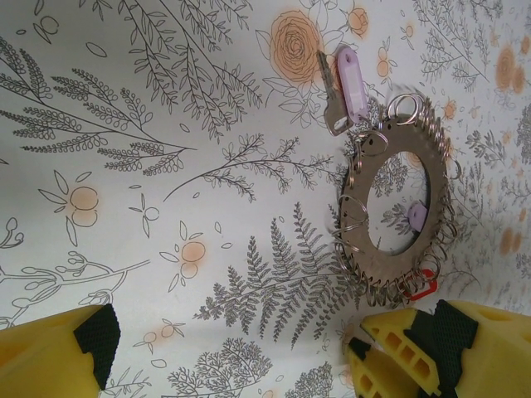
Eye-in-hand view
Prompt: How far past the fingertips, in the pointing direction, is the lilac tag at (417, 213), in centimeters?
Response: 18 centimeters.

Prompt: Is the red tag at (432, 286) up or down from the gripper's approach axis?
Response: Down.

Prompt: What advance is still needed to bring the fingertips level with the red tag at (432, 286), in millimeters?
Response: 183 millimeters.

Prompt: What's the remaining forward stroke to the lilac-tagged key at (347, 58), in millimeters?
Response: 159 millimeters.

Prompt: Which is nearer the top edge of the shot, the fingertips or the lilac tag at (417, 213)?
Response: The lilac tag at (417, 213).

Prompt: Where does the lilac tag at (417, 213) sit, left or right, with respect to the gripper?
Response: Right.

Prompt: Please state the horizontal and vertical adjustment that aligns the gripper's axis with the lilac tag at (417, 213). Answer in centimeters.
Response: Right: 13 centimeters, then down: 6 centimeters.

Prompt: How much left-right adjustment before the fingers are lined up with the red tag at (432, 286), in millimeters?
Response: Right: 163 millimeters.

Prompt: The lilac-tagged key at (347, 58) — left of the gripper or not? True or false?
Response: False.

